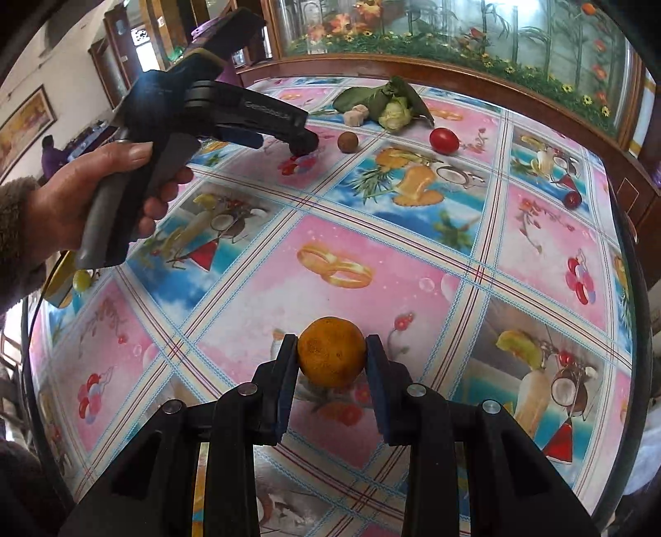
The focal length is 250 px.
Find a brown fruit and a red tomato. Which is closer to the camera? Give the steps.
Brown fruit: at (331, 345), depth ~ 10.4 cm
Red tomato: at (444, 140), depth ~ 21.7 cm
Comparison: 10.4 < 21.7
Closer: brown fruit
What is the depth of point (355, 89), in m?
0.284
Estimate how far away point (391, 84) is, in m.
0.235
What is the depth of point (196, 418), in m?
0.066
